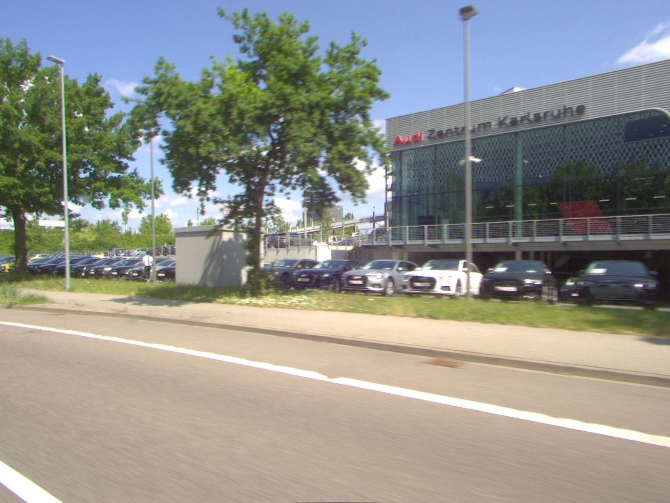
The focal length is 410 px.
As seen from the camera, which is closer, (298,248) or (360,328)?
(360,328)

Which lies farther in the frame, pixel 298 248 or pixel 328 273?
pixel 298 248

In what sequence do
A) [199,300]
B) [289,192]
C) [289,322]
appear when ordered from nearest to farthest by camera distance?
[289,322] → [199,300] → [289,192]

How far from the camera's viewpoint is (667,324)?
7.57 m

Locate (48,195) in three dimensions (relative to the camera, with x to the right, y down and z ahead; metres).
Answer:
(-15.51, -2.93, 22.42)

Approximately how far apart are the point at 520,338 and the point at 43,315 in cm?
1253

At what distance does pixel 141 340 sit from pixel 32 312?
24.2 feet

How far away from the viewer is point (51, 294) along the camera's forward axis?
1724 centimetres

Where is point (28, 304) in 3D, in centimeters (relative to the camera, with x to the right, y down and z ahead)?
(-1040, 174, 1397)

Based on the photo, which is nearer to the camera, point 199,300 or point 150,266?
point 199,300

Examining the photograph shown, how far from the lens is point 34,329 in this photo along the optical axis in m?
9.40

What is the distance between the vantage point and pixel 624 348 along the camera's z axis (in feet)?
21.0

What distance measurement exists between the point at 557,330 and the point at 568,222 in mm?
20267

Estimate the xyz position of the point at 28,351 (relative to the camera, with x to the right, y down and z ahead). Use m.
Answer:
(-5.26, 1.65, 7.06)

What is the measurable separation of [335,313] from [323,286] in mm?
5579

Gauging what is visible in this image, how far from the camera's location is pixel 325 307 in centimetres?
1127

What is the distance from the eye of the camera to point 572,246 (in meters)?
24.9

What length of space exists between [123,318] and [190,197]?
396cm

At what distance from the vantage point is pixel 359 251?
128ft

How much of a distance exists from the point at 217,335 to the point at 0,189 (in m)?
19.3

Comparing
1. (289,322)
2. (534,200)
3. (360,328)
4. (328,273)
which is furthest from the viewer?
(534,200)

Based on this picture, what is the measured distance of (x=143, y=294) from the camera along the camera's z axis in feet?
53.0

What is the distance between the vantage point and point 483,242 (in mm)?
26163
